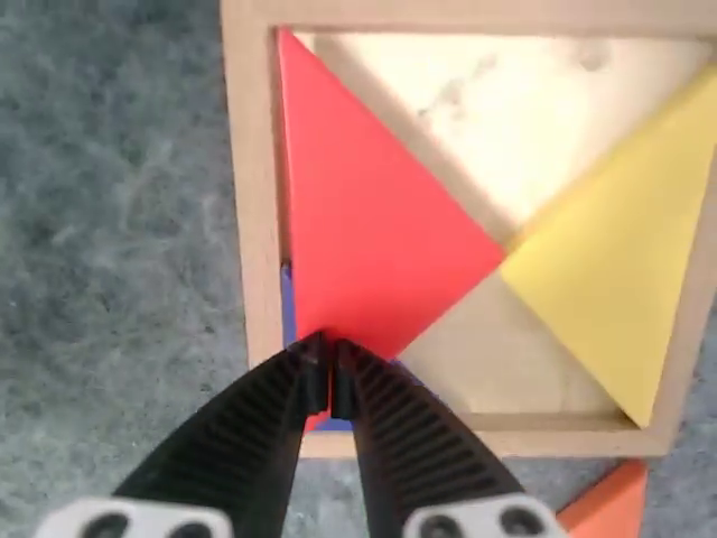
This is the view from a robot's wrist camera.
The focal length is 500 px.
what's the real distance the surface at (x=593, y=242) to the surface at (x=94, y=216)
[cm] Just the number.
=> 12.3
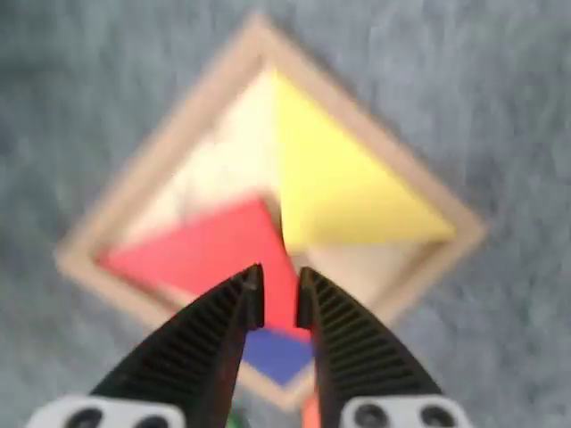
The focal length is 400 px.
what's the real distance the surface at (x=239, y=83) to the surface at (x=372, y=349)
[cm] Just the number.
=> 9.7
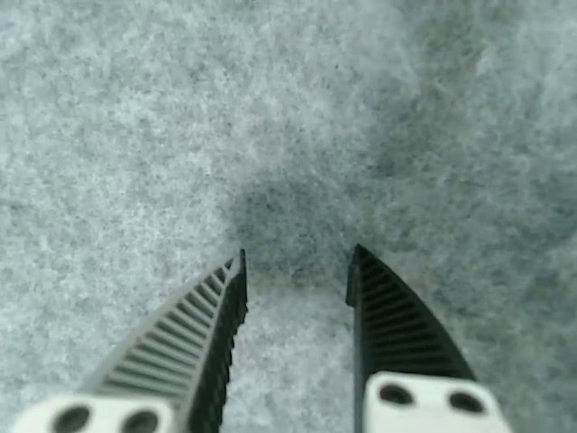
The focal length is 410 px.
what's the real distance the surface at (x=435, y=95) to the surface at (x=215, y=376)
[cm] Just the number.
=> 9.0
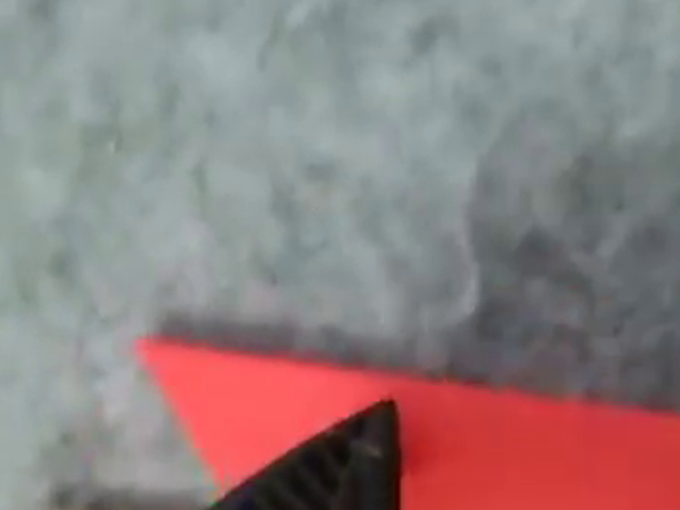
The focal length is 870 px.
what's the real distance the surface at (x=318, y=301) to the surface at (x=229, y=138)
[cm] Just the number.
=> 2.5
